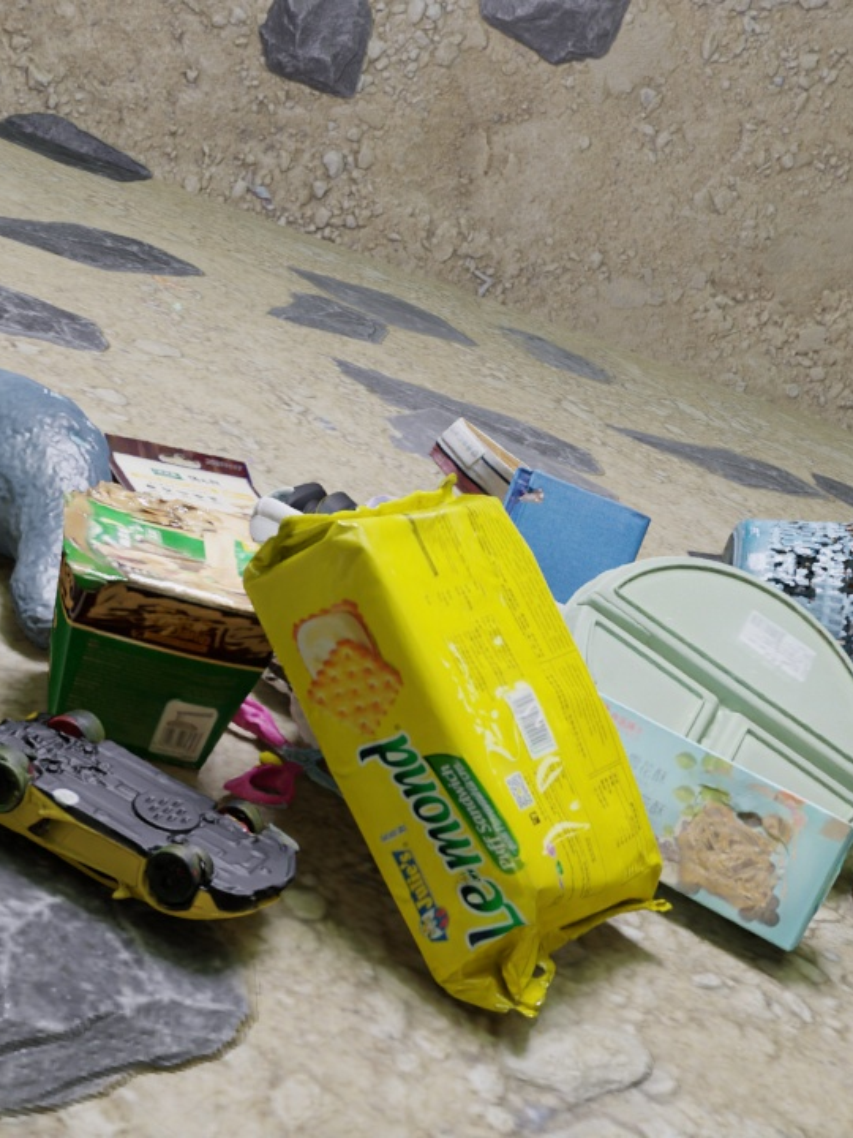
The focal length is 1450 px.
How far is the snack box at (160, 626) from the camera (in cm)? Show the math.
Opposite edges: (160, 496), (160, 762)
Physical span ≈ 13.2 cm
Span in the image = 762 - 496 = 266 px
Distance = focal length × physical span / span in the image = 1450 × 13.2 / 266 = 72.0 cm
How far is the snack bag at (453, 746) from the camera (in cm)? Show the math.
Opposite edges: (296, 516), (536, 1013)
Physical span ≈ 25.8 cm
Span in the image = √((536 - 296)² + (1013 - 516)²) = 552 px
Distance = focal length × physical span / span in the image = 1450 × 25.8 / 552 = 67.8 cm
